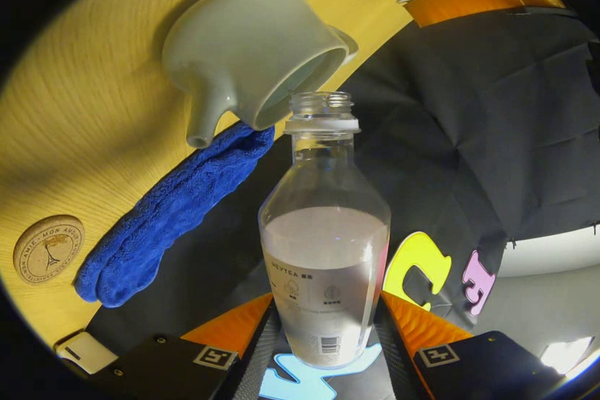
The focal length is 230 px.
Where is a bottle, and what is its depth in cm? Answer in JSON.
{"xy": [325, 213], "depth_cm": 8.2}
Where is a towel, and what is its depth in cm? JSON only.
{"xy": [157, 217], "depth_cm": 22.6}
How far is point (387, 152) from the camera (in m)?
0.68
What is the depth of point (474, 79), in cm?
54.3
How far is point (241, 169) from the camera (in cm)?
34.9
